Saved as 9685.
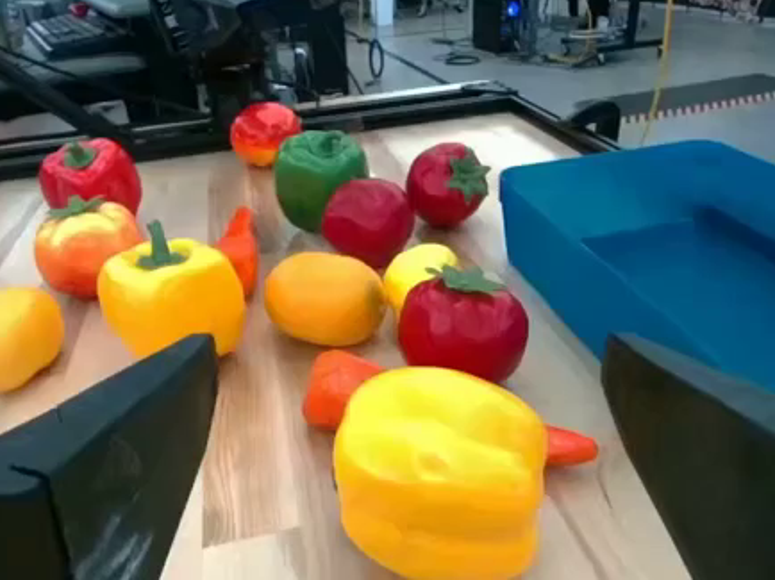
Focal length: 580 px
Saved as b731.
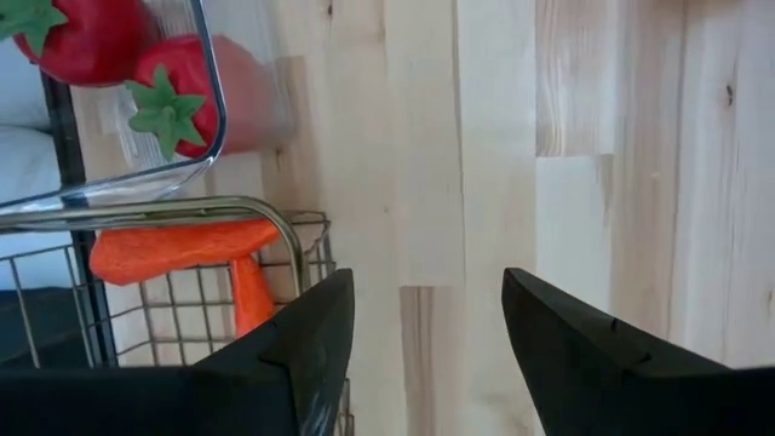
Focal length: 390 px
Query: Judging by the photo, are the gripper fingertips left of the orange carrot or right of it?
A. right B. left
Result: A.
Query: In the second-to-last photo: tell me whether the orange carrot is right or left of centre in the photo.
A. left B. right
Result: B.
